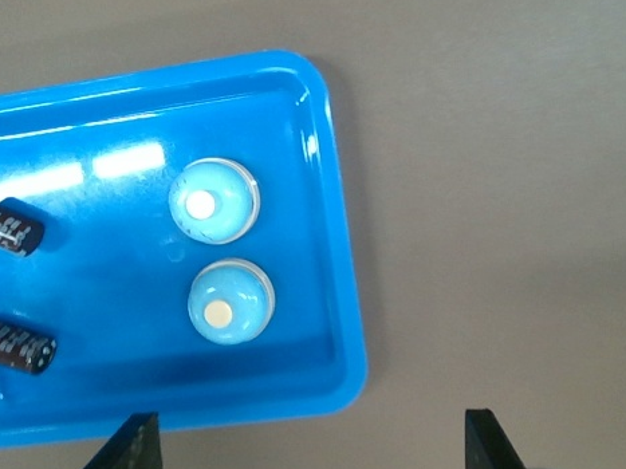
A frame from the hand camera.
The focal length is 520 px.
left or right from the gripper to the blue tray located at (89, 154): Left.
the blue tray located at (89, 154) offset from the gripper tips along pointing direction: 0.25 m.
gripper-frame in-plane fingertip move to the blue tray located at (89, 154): 0.19 m left / 0.09 m up.
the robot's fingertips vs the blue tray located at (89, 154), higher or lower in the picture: Lower.
